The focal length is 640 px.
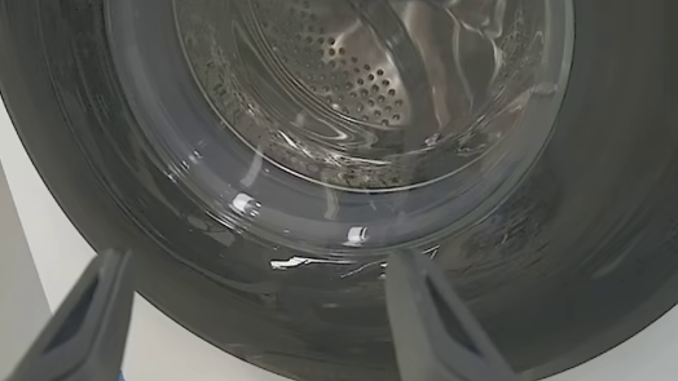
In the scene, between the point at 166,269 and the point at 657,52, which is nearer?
the point at 657,52

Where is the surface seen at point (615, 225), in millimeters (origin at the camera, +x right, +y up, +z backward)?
(132, -17, -334)

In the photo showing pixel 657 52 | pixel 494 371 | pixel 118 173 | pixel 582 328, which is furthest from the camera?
pixel 118 173

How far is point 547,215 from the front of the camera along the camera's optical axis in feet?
1.171

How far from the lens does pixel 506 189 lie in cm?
37.6

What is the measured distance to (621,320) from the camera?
34.9cm

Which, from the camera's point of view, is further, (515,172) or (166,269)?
(166,269)

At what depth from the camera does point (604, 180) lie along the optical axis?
33.1 cm

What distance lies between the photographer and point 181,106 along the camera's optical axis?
1.450 ft

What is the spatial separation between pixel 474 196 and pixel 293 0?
0.164 m

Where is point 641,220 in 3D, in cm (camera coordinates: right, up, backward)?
(14.1, -1.4, -32.6)

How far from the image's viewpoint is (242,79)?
431 mm

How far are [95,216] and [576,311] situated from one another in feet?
1.057

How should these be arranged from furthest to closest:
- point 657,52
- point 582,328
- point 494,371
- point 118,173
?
point 118,173, point 582,328, point 657,52, point 494,371

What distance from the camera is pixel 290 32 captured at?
1.331 ft

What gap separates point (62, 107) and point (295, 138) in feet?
0.550

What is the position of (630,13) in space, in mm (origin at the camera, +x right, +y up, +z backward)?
(124, 77, -292)

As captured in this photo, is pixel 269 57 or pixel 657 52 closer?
pixel 657 52

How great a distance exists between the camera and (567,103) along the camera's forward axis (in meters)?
0.333

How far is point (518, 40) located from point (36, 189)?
0.383 meters

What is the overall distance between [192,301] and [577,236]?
26.4cm

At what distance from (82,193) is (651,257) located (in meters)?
0.360

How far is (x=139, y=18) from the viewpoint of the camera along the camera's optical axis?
0.410 metres
